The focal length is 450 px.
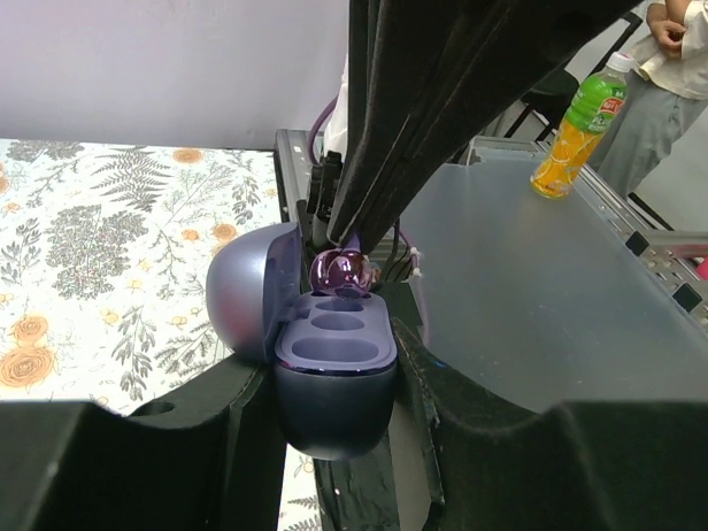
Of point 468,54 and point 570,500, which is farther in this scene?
point 468,54

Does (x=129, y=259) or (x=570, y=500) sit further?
(x=129, y=259)

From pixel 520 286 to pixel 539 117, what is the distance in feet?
5.65

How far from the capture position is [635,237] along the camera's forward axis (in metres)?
0.68

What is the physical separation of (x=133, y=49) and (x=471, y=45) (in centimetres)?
64.6

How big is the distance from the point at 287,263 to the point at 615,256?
2.220 ft

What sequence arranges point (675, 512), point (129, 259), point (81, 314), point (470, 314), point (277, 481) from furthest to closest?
point (470, 314), point (129, 259), point (81, 314), point (277, 481), point (675, 512)

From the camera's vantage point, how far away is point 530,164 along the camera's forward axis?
32.33 inches

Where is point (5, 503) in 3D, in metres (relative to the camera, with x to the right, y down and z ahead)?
(-0.024, 0.016, 0.030)

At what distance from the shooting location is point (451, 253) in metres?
0.59

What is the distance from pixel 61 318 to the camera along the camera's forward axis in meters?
0.41

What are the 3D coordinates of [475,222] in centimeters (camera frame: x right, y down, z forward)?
(17.5, -6.2, 65.6)

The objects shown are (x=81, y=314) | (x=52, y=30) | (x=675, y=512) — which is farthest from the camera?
(x=52, y=30)

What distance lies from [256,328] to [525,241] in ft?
2.02

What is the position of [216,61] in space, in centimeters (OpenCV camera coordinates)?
(-19.4, -28.7, 62.9)

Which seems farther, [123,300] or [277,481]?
[123,300]

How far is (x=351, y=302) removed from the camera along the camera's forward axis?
5.03 inches

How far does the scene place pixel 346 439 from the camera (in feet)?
0.30

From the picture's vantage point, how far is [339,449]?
9.3 cm

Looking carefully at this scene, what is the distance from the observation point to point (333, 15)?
0.62m

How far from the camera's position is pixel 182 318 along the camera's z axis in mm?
437

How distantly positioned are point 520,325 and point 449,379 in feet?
1.52

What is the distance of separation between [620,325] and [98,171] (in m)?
0.69
